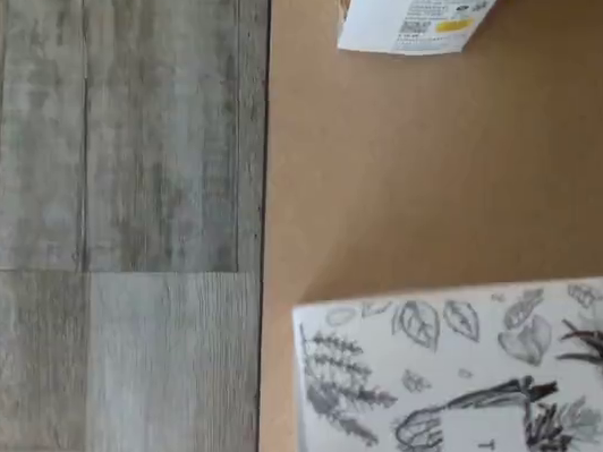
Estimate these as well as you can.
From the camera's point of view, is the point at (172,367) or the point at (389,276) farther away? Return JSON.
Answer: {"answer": "point at (172,367)"}
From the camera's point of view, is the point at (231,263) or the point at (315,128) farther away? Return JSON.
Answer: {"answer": "point at (231,263)"}
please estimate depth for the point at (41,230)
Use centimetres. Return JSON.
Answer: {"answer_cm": 38.2}
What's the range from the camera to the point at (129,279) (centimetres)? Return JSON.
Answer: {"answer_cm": 38.1}
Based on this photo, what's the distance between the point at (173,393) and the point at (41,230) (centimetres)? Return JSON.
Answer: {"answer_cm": 11.8}
